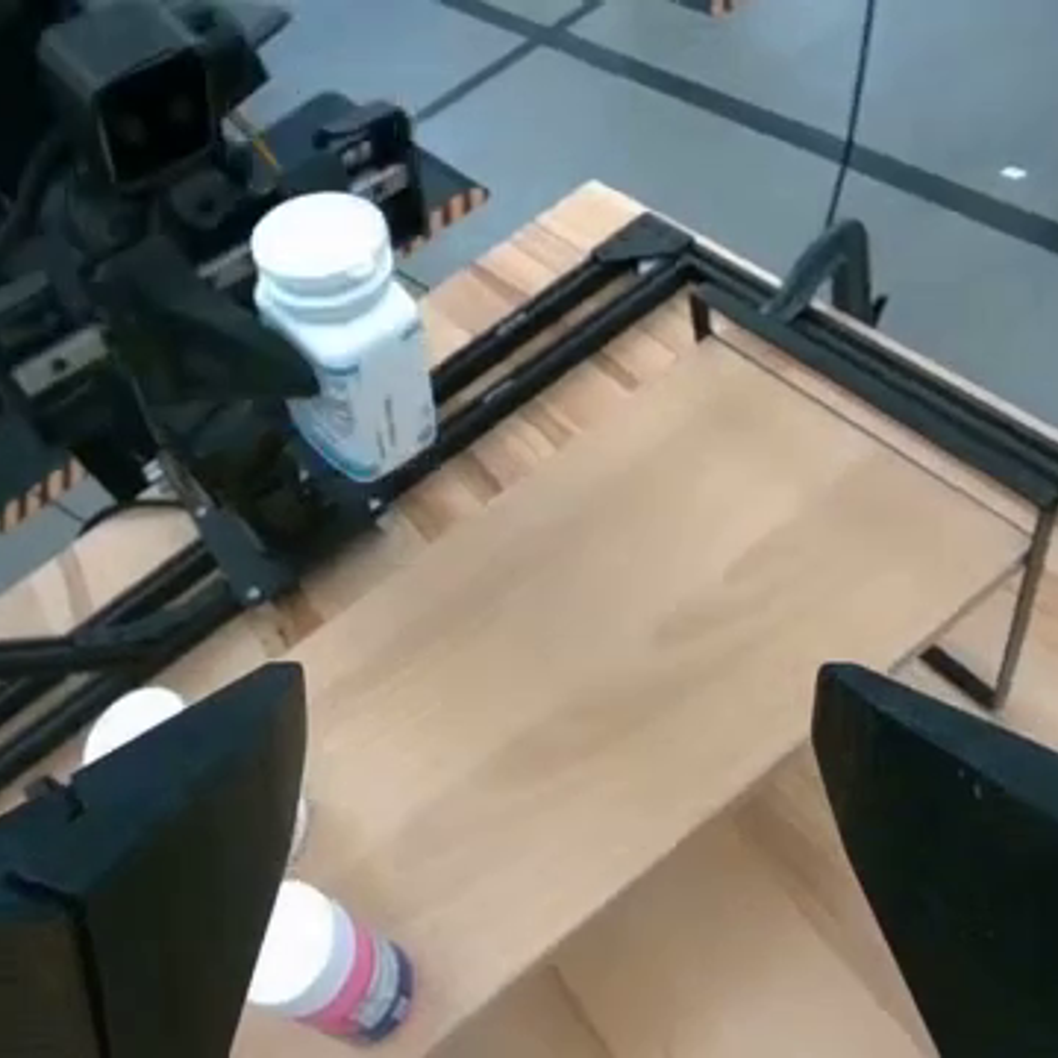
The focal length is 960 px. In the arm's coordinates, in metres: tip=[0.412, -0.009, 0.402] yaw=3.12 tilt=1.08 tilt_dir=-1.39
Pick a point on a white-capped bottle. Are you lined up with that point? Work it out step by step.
White-capped bottle: pixel (333, 304)
Where the gripper would land if lowered vertically: below the image
Offset right in the image ≈ -0.077 m
Offset up in the image ≈ 0.173 m
Image right, in the arm's axes = (cos(yaw), sin(yaw)) = (cos(3.12), sin(3.12)) = (-1.000, 0.022)
Image up, in the arm's axes = (-sin(yaw), cos(yaw)) = (-0.022, -1.000)
Move = offset right × image right + offset up × image up = -0.077 × (-1.000, 0.022) + 0.173 × (-0.022, -1.000) = (0.073, -0.175) m
Target = tip + move = (0.412, -0.009) + (0.073, -0.175) = (0.485, -0.184) m
Length of the move = √(0.073² + (-0.175)²) = 0.190 m
Lined up (within 0.02 m)? 0.190 ≥ 0.02, so no
